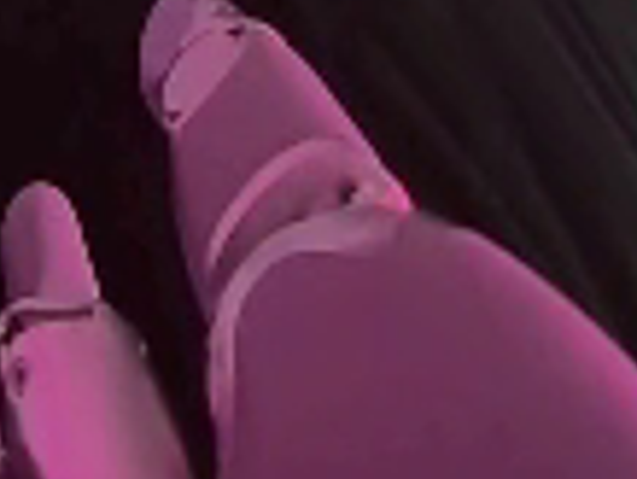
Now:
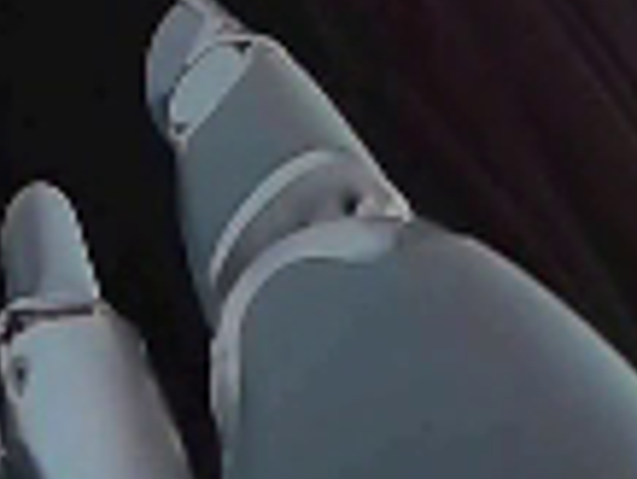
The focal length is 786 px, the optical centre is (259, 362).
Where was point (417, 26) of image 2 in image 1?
out of view
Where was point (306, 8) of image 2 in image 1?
out of view
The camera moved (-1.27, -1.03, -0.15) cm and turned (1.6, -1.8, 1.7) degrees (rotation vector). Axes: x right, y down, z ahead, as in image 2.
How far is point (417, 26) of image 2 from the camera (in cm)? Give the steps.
Match in image 1: out of view, so can't triangulate
Estimated depth ≈ 112.0 cm
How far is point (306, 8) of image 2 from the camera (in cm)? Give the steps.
Match in image 1: out of view, so can't triangulate
Estimated depth ≈ 97.3 cm
